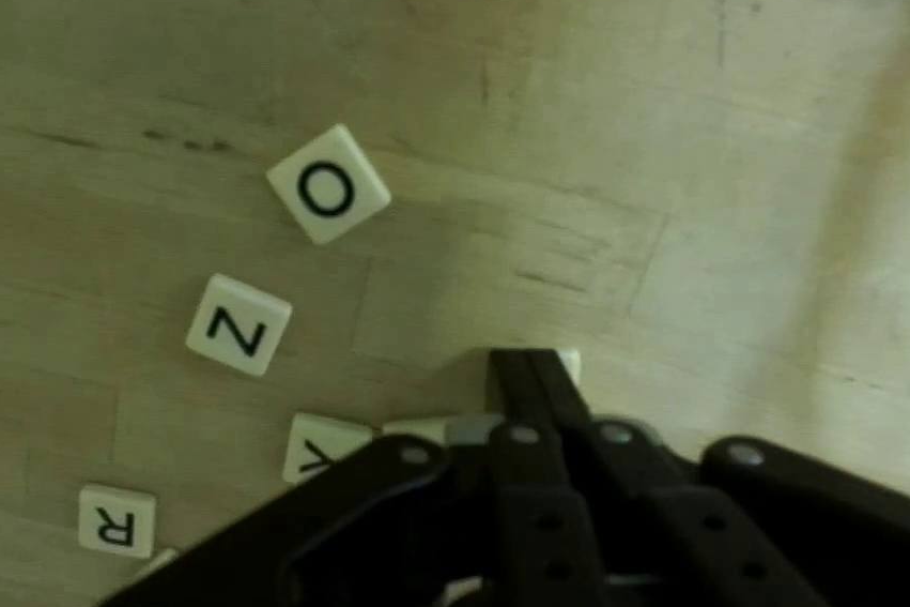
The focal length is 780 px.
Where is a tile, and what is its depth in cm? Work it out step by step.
Location: (326, 183)
Opposite edges: (302, 147), (355, 225)
Size in pixels = √((355 - 302)² + (225 - 147)²) = 94 px
Actual size ≈ 1.9 cm
Depth = focal length × actual size / size in pixels = 780 × 1.9 / 94 = 15.8 cm
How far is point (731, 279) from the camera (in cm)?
16.3
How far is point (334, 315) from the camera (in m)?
0.173
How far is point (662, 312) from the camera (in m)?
0.167
